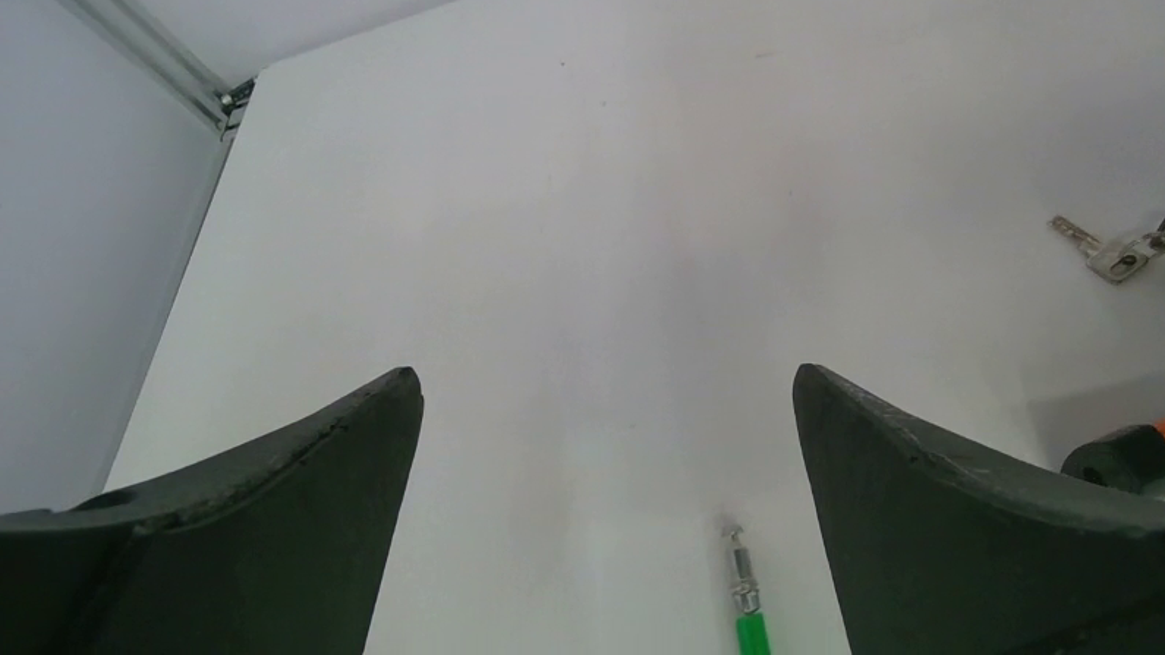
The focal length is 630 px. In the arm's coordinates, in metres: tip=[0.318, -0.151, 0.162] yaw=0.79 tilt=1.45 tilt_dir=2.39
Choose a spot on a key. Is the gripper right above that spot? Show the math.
Key: pixel (1115, 260)
Going straight down, the gripper lands at: (710, 523)
Error right in the image ≈ 0.186 m
Error up in the image ≈ 0.095 m
Image right, in the arm's axes = (cos(yaw), sin(yaw)) = (cos(0.79), sin(0.79)) = (0.704, 0.710)
Image up, in the arm's axes = (-sin(yaw), cos(yaw)) = (-0.710, 0.704)
Move = error right · image right + error up · image up = 0.186 · (0.704, 0.710) + 0.095 · (-0.710, 0.704) = (0.063, 0.199) m
Target = tip + move = (0.318, -0.151) + (0.063, 0.199) = (0.381, 0.048) m
Length of the move = √(0.063² + 0.199²) = 0.209 m
Lined up (within 0.02 m)? 0.209 ≥ 0.02, so no
